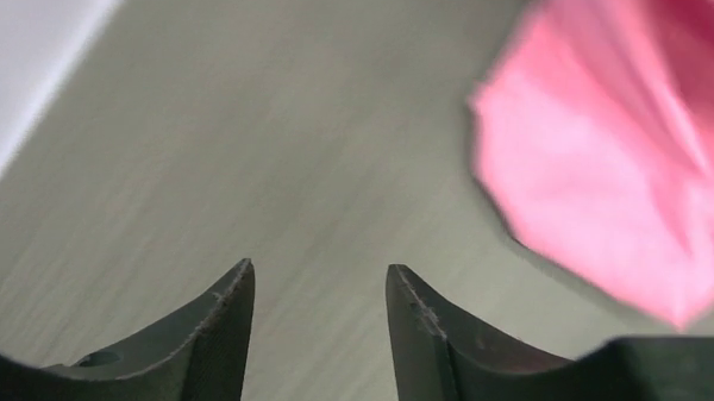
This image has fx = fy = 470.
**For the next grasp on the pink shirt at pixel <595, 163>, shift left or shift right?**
Easy: right.

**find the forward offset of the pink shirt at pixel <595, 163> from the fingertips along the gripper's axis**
About 0.185 m.

